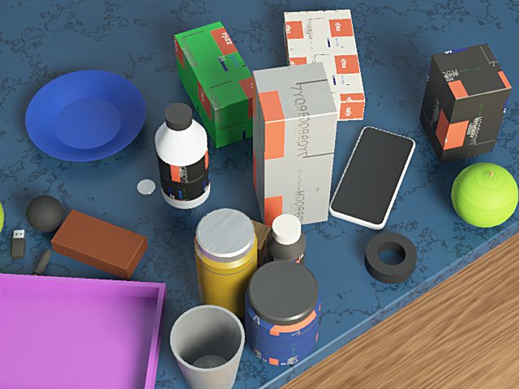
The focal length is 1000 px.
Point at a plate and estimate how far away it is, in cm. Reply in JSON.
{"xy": [85, 115], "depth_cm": 126.1}
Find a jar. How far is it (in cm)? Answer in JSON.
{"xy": [225, 258], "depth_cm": 99.1}
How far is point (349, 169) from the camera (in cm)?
120.5
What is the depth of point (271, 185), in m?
1.09
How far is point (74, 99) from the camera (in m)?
1.27
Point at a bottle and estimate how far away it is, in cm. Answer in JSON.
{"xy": [182, 158], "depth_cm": 110.4}
